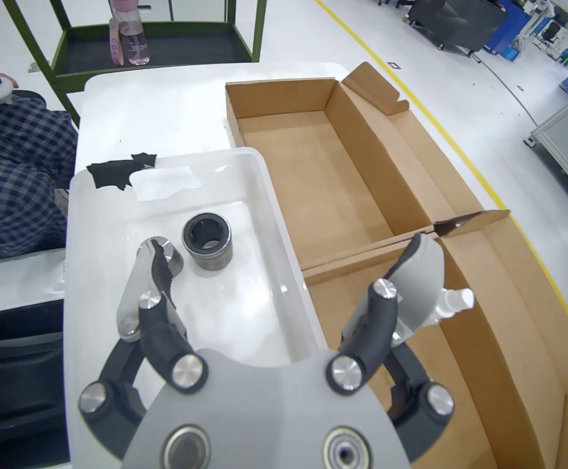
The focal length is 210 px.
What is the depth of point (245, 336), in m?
0.253
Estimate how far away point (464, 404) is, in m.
0.244
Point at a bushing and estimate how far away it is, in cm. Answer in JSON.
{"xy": [208, 240], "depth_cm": 26.8}
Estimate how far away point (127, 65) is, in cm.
71.4
